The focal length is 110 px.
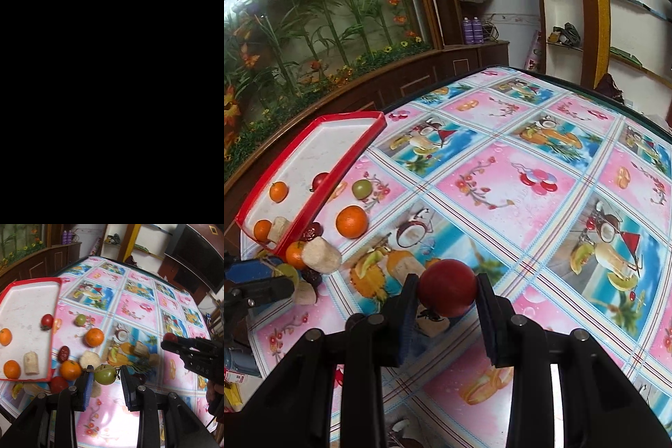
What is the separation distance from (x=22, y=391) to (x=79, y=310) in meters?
0.220

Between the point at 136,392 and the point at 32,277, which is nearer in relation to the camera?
the point at 136,392

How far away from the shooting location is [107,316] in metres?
0.258

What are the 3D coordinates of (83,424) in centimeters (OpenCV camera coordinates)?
(-4.2, 13.6, 11.7)

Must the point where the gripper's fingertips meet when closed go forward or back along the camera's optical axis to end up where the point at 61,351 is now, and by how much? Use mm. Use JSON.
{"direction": "forward", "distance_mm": 37}

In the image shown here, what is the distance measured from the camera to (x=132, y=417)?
143mm

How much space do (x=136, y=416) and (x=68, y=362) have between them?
5.98 inches

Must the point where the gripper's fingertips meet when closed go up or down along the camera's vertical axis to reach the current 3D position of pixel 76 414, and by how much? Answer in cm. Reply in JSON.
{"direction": "down", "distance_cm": 8.1}

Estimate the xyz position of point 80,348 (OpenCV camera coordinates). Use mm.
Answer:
(-61, 23, 196)

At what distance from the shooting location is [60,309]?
0.234 m

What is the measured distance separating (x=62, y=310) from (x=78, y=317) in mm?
60

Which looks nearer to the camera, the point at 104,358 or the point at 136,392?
the point at 136,392

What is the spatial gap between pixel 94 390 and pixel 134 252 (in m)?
1.639

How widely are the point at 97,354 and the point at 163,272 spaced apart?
166.3cm

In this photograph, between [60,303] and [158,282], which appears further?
[158,282]

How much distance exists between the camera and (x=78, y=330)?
0.217 m

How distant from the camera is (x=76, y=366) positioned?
0.488 ft

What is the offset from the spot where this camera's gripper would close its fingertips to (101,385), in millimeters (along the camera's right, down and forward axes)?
(-11, 45, 38)

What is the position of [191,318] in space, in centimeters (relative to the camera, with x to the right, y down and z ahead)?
(37.2, -8.6, 38.9)

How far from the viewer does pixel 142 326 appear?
27.0 centimetres

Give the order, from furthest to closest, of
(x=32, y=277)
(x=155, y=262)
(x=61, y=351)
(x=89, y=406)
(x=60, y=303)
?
(x=155, y=262), (x=32, y=277), (x=60, y=303), (x=61, y=351), (x=89, y=406)

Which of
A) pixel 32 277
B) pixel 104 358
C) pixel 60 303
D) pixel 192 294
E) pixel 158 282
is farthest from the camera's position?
pixel 192 294

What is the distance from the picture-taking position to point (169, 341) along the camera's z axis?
0.547 feet

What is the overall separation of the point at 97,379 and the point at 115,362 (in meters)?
0.094

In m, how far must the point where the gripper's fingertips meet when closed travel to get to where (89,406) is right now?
0.079

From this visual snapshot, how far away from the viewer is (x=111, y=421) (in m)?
0.132

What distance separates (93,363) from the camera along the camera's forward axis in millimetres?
160
